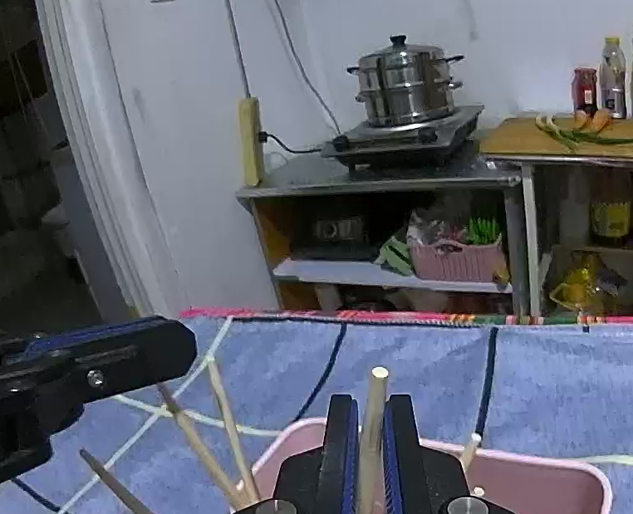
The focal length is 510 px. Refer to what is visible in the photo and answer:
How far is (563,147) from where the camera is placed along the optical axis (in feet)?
3.087

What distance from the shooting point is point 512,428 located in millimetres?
363

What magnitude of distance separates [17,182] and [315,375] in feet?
10.746

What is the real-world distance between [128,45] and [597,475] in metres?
1.201

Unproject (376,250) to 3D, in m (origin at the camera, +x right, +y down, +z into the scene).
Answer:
(0.161, -0.018, 1.365)

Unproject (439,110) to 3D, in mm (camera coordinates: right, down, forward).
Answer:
(299, -364, 1205)

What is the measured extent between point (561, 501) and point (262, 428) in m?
0.311

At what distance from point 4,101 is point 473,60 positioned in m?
2.641

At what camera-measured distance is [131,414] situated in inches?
19.90

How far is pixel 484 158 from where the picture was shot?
1.020 metres

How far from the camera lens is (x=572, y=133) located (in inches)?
37.46

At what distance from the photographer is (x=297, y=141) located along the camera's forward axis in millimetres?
1566

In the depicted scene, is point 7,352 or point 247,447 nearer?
point 7,352

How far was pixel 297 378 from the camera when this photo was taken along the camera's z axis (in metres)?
0.497

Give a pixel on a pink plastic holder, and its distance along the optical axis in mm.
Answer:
(544, 493), 177 mm

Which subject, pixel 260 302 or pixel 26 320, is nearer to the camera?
pixel 260 302

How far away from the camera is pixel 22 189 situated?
3.073 m

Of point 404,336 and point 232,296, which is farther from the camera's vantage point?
point 232,296
